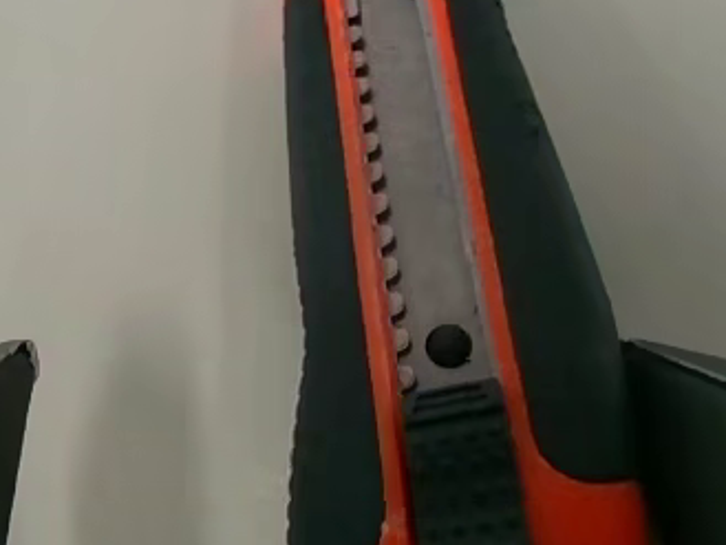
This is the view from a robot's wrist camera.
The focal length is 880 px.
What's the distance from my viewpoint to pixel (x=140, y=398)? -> 11.9cm
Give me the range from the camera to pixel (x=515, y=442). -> 8.4cm
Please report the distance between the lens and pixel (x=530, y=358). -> 8.8cm
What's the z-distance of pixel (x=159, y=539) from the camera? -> 10.9cm
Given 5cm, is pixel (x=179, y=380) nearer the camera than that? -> no
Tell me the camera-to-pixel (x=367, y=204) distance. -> 10.1cm
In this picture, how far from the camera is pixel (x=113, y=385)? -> 12.0cm
